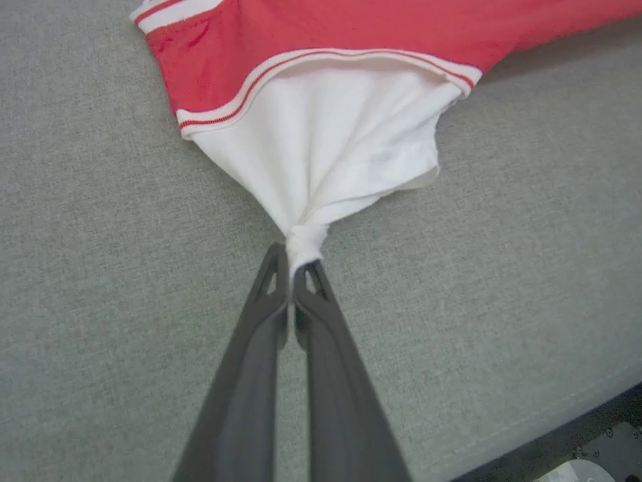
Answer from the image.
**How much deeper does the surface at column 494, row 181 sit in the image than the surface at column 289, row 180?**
55 mm

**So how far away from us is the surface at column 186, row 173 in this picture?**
159 mm

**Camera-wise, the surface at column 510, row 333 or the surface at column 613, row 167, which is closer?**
the surface at column 510, row 333

